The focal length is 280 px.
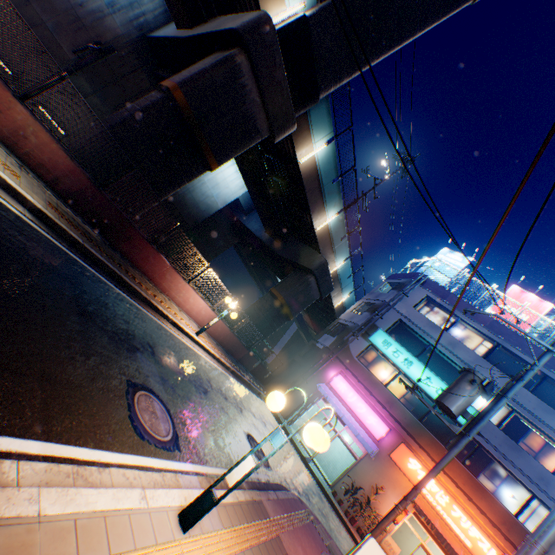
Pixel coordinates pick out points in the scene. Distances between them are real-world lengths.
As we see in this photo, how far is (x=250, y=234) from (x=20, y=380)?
2325cm

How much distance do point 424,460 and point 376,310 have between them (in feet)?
33.2

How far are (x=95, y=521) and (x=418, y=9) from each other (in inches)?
786

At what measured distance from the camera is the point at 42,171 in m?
7.50

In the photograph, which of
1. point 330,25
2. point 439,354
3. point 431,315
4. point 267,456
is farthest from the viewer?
point 431,315

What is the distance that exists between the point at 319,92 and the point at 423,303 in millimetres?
17212

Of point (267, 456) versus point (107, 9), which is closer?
point (267, 456)

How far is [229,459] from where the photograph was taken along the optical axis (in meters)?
6.89

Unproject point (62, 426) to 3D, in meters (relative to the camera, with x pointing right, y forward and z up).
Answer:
(-2.51, 3.23, -1.73)

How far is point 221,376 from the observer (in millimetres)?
12156

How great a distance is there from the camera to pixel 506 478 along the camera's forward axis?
49.4 feet

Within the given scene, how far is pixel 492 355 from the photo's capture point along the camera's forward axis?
61.3ft

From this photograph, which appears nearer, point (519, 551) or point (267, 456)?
point (267, 456)

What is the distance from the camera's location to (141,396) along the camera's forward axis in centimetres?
521

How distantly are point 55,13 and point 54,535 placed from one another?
2024cm

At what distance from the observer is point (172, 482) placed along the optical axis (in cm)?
429

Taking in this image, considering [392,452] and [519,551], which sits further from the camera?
[392,452]

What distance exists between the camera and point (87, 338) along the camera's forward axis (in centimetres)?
490

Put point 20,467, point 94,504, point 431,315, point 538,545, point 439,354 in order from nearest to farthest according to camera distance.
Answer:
point 20,467, point 94,504, point 538,545, point 439,354, point 431,315

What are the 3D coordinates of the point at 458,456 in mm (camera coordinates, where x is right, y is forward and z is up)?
(10537, 16172, -10436)

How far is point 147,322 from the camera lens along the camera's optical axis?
8.36 meters

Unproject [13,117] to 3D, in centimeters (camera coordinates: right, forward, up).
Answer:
(-634, 666, 384)

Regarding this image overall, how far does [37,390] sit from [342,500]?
18236 mm
